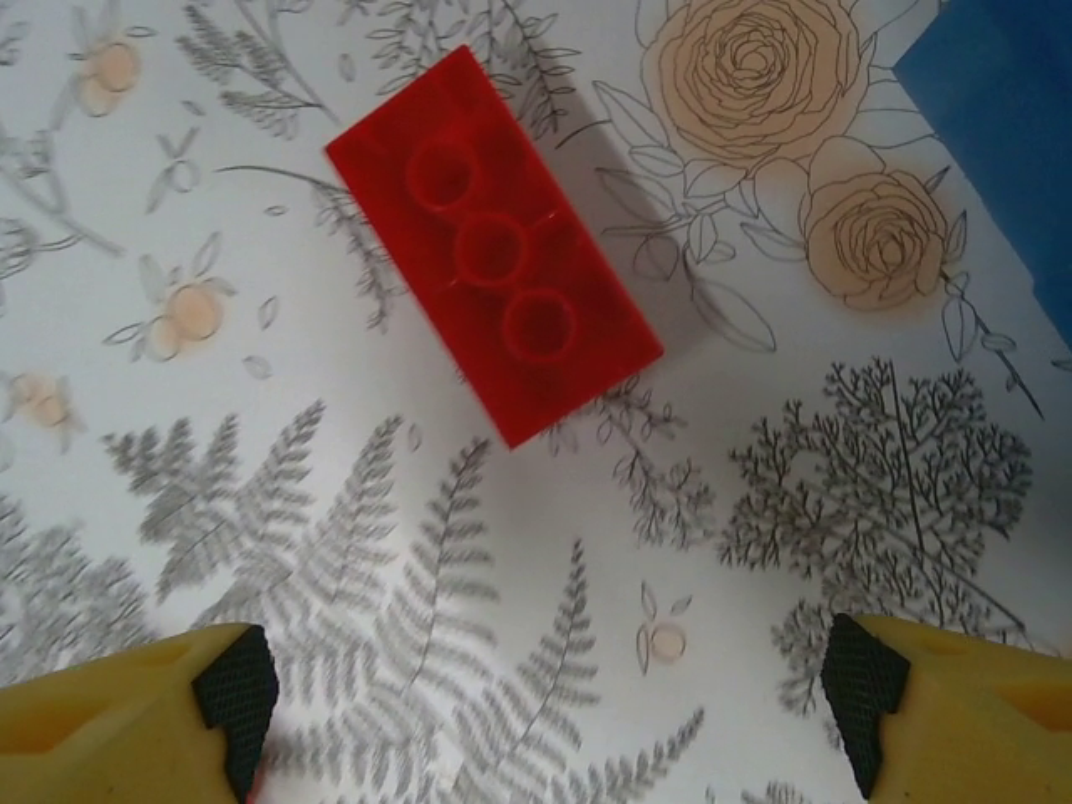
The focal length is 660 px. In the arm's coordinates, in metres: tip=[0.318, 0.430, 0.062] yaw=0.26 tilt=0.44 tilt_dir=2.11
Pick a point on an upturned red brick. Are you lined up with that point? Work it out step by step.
Upturned red brick: at (493, 268)
Where the gripper would land: (573, 569)
Offset right in the image ≈ -0.011 m
Offset up in the image ≈ 0.059 m
Image right, in the arm's axes = (cos(yaw), sin(yaw)) = (cos(0.26), sin(0.26)) = (0.966, 0.257)
Image up, in the arm's axes = (-sin(yaw), cos(yaw)) = (-0.257, 0.966)
Move = offset right · image right + offset up · image up = -0.011 · (0.966, 0.257) + 0.059 · (-0.257, 0.966) = (-0.026, 0.054) m
New position = tip + move = (0.318, 0.430) + (-0.026, 0.054) = (0.292, 0.484) m
Distance to move = √((-0.026)² + 0.054²) = 0.060 m
Lined up (within 0.02 m)? 0.060 ≥ 0.02, so no
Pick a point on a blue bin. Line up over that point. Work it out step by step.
Blue bin: at (1005, 103)
Where the gripper would land: (573, 569)
Offset right in the image ≈ 0.062 m
Offset up in the image ≈ 0.075 m
Image right, in the arm's axes = (cos(yaw), sin(yaw)) = (cos(0.26), sin(0.26)) = (0.966, 0.257)
Image up, in the arm's axes = (-sin(yaw), cos(yaw)) = (-0.257, 0.966)
Move = offset right · image right + offset up · image up = 0.062 · (0.966, 0.257) + 0.075 · (-0.257, 0.966) = (0.041, 0.088) m
New position = tip + move = (0.318, 0.430) + (0.041, 0.088) = (0.359, 0.518) m
Distance to move = √(0.041² + 0.088²) = 0.097 m
Lined up already (within 0.02 m)? 0.097 ≥ 0.02, so no
